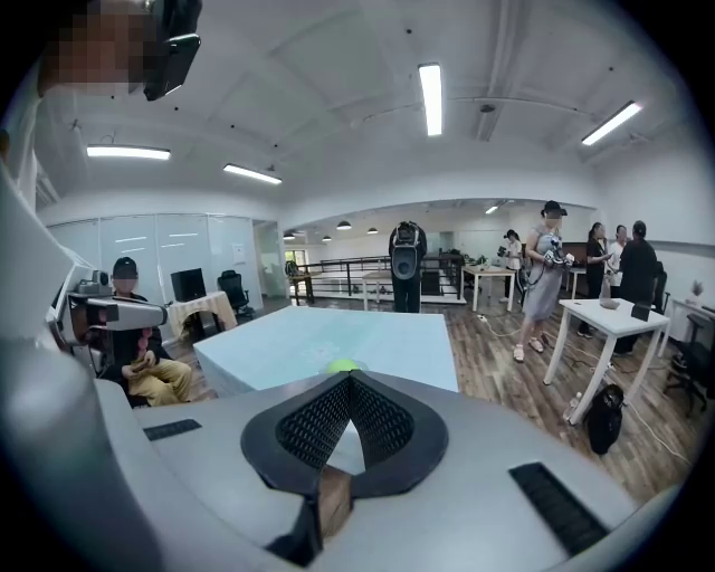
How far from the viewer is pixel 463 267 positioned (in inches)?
122.70

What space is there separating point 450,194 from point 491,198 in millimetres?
772

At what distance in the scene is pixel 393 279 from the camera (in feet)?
7.50

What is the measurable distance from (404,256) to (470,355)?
1368mm

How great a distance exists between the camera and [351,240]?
5342 millimetres

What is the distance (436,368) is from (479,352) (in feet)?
4.98

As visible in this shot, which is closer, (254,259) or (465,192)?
(465,192)

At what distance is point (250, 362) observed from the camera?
575 mm

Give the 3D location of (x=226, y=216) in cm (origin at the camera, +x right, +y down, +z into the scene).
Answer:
(-260.3, -131.9, 270.9)

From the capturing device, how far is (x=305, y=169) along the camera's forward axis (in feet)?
11.12

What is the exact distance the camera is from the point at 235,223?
2909 mm

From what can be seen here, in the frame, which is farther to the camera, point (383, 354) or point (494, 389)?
point (494, 389)

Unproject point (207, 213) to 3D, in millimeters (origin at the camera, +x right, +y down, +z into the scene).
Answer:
(-2762, -1264, 2350)

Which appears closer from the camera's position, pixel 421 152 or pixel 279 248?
pixel 421 152

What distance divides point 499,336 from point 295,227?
4560mm

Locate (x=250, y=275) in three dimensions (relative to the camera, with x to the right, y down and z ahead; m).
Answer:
(-2.335, -0.161, 3.318)

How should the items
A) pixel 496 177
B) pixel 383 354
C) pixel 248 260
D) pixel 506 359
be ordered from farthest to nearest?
pixel 248 260
pixel 496 177
pixel 506 359
pixel 383 354

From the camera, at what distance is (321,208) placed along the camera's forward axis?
363.6 centimetres

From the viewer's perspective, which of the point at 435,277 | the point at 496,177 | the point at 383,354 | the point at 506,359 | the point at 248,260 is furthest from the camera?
the point at 435,277

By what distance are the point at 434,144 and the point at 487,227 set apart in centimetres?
292.8

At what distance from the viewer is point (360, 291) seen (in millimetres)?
4267

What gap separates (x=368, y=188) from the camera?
3191 mm

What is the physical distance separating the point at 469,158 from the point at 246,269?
497.6cm
